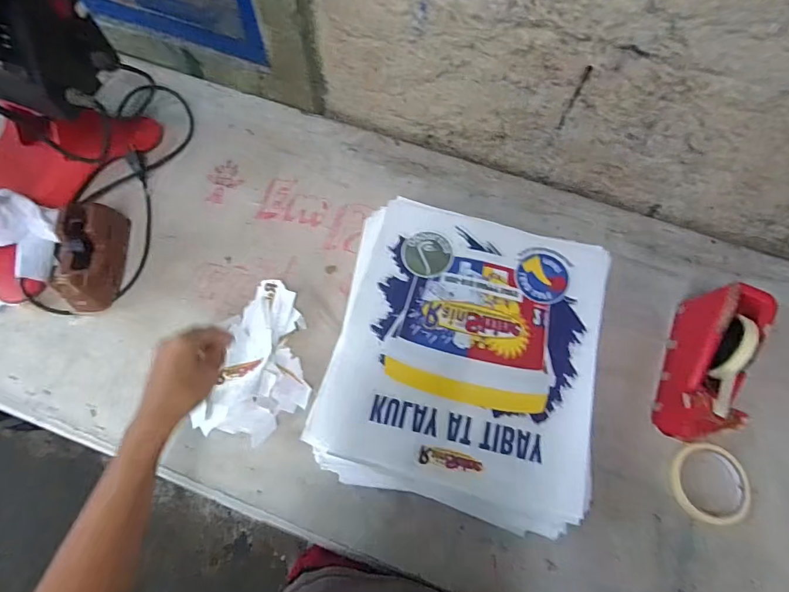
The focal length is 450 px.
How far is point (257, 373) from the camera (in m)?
0.60
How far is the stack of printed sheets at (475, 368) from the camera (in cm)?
61.2
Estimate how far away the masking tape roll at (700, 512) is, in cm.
56.8
